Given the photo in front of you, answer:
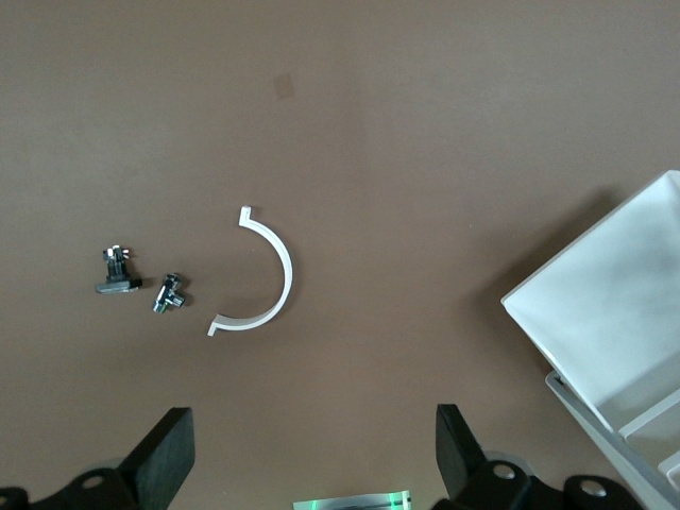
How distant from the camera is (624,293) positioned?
0.542m

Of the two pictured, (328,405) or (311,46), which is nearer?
(311,46)

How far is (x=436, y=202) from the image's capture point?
0.569 m

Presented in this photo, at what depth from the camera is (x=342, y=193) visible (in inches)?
22.33

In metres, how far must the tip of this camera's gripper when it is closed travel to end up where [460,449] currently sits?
0.065

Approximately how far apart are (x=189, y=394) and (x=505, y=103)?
2.036ft

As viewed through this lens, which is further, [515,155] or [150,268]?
[150,268]

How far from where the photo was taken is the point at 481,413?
2.095 ft

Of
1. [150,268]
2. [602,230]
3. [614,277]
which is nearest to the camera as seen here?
[602,230]

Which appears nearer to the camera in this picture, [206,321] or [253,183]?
[253,183]

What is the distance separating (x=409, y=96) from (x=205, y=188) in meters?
0.302

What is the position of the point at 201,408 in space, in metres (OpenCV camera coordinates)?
(-0.222, 0.233, 0.640)

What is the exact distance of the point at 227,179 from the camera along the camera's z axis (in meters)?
0.564

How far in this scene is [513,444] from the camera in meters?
0.650

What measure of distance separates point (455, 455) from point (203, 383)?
0.581 m

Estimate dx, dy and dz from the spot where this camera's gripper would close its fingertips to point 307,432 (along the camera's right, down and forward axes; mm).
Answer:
(-46, 211, 484)

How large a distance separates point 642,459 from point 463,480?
477 millimetres

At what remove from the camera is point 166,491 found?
12.8cm

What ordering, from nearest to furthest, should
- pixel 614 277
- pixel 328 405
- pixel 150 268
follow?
pixel 614 277 → pixel 150 268 → pixel 328 405

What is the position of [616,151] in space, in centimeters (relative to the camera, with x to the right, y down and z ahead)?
(37.0, -14.6, 55.2)

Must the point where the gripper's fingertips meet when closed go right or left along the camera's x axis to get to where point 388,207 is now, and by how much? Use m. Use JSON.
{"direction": "right", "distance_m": 0.073}

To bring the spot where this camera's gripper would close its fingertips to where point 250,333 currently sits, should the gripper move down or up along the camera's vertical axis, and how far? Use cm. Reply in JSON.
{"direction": "down", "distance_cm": 4.7}

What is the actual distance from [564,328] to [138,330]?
0.607 meters

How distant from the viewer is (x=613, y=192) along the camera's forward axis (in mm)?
565

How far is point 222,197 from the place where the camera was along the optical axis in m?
0.570

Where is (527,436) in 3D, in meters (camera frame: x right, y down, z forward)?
(0.292, 0.280, 0.647)

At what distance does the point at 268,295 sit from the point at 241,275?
0.048 m
